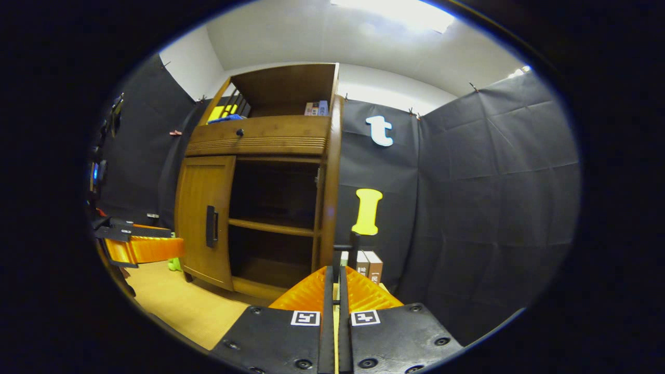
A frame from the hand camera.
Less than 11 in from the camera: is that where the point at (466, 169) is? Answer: no
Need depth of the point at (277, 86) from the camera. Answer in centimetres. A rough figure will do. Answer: 68
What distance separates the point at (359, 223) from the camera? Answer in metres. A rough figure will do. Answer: 0.94
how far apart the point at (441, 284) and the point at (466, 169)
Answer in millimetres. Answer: 667
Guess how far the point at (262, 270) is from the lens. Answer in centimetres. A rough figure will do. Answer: 61
